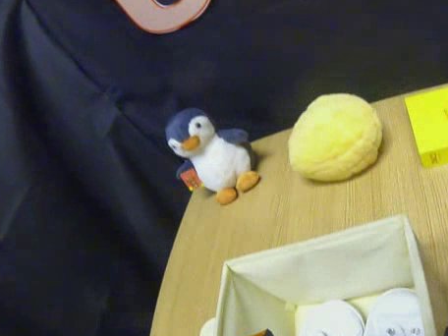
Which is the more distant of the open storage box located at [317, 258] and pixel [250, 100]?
pixel [250, 100]
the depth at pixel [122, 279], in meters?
approximately 0.929 m
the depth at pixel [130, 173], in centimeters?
approximately 100.3 cm
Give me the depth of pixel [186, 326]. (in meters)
approximately 0.454 m
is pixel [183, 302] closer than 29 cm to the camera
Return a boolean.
false
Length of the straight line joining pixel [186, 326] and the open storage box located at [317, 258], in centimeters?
approximately 31.0 cm
